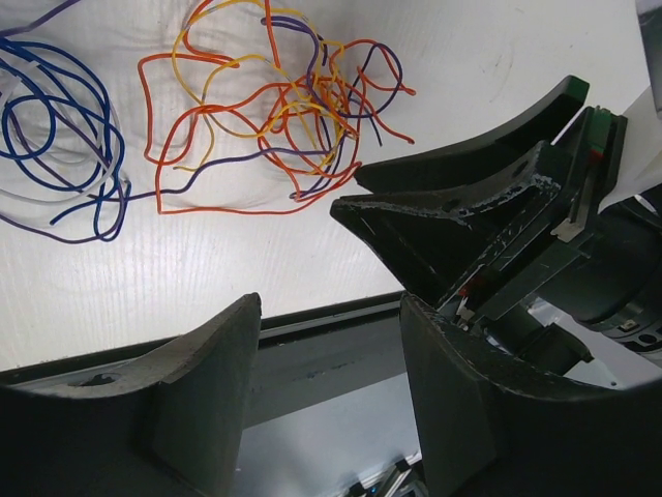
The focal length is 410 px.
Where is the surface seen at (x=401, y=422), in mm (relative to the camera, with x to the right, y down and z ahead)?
(120, 296, 715)

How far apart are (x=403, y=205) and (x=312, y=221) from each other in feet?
0.399

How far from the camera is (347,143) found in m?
0.274

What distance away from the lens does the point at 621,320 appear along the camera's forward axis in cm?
16.5

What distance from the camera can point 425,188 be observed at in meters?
0.222

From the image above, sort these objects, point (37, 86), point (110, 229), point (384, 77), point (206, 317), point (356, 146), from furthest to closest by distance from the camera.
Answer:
point (206, 317), point (356, 146), point (384, 77), point (110, 229), point (37, 86)

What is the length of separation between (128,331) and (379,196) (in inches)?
7.80

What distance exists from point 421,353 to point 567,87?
129mm

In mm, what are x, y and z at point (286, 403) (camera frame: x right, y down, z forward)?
(-53, 164, 449)

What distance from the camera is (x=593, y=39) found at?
1.116ft

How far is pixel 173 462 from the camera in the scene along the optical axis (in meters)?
0.071

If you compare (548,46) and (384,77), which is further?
(548,46)

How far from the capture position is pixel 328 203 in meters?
0.300

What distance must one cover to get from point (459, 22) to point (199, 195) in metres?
0.200

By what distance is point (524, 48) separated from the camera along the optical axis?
0.305 meters

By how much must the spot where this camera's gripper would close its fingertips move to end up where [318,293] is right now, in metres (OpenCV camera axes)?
(-0.012, 0.017, 0.212)

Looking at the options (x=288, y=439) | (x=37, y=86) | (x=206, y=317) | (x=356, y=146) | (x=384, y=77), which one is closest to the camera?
(x=37, y=86)

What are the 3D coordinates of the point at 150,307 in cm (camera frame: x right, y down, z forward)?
(-12.5, 3.5, 27.5)

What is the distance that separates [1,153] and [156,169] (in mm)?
66

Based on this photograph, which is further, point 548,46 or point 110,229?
point 548,46

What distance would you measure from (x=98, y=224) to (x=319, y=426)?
412 mm

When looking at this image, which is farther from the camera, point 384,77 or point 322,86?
point 384,77

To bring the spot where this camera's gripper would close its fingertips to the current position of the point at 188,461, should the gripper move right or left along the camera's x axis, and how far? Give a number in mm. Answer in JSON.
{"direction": "left", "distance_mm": 26}

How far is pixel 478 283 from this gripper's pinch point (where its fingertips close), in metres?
0.076

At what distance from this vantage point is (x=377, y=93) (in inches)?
10.30

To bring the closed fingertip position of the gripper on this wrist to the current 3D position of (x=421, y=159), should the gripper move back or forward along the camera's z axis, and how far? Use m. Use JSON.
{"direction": "forward", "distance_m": 0.064}

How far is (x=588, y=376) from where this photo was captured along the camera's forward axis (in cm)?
48.5
